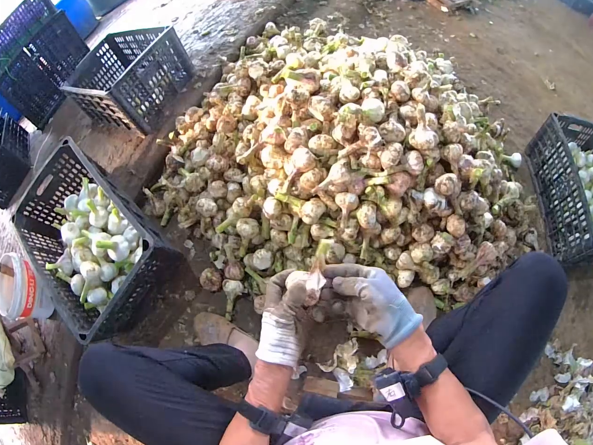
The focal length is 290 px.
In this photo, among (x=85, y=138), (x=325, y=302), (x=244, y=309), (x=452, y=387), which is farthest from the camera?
(x=85, y=138)

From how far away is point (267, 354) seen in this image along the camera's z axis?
0.354 metres

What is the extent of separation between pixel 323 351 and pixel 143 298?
0.471 m

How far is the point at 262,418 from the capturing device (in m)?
0.305

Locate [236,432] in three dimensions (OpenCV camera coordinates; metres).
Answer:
(-0.085, 0.271, 0.295)

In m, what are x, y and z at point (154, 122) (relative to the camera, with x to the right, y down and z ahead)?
(-0.445, -0.310, 0.779)

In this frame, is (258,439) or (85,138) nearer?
(258,439)

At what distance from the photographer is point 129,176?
0.770m

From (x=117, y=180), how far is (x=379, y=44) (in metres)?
0.881

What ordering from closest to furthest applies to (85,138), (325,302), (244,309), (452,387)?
1. (452,387)
2. (325,302)
3. (244,309)
4. (85,138)

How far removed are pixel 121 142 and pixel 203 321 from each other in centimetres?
62.8

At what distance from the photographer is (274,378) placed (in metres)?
0.341

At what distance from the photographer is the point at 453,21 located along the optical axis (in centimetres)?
97.7

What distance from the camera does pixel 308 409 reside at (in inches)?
16.87

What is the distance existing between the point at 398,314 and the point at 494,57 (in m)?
1.237

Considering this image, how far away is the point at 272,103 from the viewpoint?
64.8 centimetres

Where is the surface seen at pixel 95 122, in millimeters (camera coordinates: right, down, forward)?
(-780, -387, 858)

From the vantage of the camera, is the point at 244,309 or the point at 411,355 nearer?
the point at 411,355

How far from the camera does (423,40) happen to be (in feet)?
3.206

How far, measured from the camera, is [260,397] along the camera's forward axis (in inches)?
12.79

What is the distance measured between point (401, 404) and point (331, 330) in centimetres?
38.1

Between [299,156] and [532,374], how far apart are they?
83.5 centimetres
